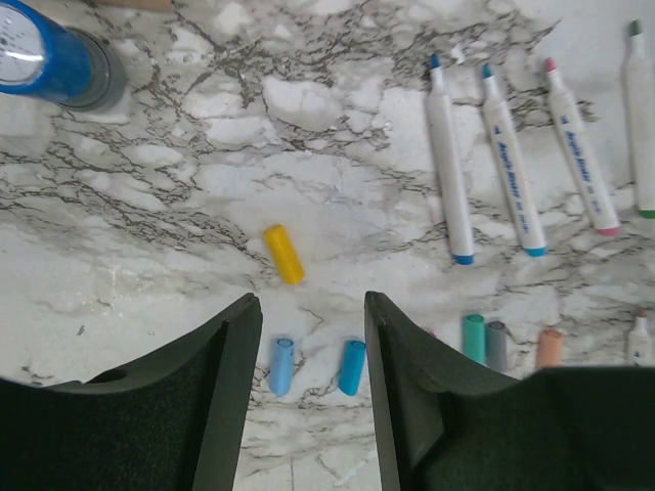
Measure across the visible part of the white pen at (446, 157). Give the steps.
Actual size ≈ 10.8 cm
Edges: (431, 60), (463, 264)
Apparent size = √((463 − 431)² + (264 − 60)²) = 206 px
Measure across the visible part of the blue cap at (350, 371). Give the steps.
Actual size ≈ 3.2 cm
Edges: (346, 394), (357, 340)
Apparent size = √((357 − 346)² + (394 − 340)²) = 55 px
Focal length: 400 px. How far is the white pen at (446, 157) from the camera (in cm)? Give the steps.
Distance from the camera = focal length × actual size ÷ apparent size = 400 × 10.8 ÷ 206 = 21.0 cm
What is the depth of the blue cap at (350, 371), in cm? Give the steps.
Distance from the camera = focal length × actual size ÷ apparent size = 400 × 3.2 ÷ 55 = 23.3 cm
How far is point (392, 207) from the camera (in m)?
0.219
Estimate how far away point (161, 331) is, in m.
0.216
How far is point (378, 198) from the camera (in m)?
0.217
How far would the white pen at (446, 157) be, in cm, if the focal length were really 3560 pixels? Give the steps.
Distance from the camera = focal length × actual size ÷ apparent size = 3560 × 10.8 ÷ 206 = 186.6 cm
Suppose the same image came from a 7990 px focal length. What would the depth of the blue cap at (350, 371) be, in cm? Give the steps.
Distance from the camera = focal length × actual size ÷ apparent size = 7990 × 3.2 ÷ 55 = 464.9 cm
